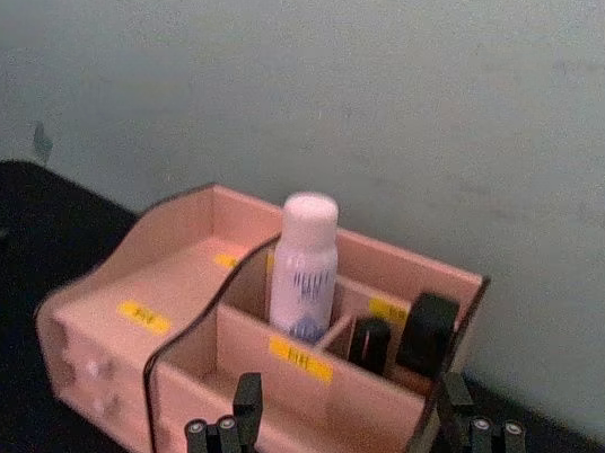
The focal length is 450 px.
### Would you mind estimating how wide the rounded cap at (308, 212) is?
3.3 cm

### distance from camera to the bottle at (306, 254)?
28.4 cm

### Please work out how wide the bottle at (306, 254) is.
4.0 cm

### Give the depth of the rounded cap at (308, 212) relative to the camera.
27.6 cm

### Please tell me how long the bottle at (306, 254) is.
10.1 cm

